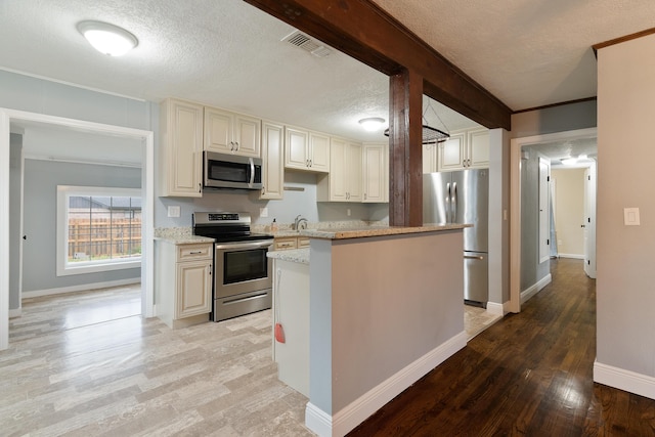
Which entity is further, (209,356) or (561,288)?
(561,288)

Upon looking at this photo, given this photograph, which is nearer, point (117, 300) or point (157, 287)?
point (157, 287)

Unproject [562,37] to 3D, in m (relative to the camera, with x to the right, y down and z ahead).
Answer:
(1.54, -1.19, 2.09)

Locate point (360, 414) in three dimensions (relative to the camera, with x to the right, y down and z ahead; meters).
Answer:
(0.18, 1.09, 1.77)

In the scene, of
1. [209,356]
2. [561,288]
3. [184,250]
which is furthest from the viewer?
[561,288]

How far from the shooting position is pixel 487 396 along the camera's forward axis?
6.65 ft

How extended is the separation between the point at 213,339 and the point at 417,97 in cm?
268

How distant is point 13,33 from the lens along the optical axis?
2127mm

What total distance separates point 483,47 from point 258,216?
3.17 meters

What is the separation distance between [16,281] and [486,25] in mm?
5084

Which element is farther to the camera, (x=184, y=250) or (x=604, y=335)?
(x=184, y=250)

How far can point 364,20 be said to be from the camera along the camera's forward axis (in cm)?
178

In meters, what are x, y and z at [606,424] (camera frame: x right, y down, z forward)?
(1.54, 1.13, 1.76)

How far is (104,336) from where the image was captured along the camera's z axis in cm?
303

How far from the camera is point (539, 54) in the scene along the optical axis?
2322 mm

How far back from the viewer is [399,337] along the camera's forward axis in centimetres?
207

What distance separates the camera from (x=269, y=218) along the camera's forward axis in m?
4.49

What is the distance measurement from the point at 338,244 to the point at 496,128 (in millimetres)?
2827

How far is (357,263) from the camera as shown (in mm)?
1745

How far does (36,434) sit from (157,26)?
2420 mm

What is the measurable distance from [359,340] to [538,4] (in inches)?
83.6

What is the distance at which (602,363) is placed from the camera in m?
2.17

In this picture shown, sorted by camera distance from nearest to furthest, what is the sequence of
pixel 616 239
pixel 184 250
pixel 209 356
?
pixel 616 239 → pixel 209 356 → pixel 184 250
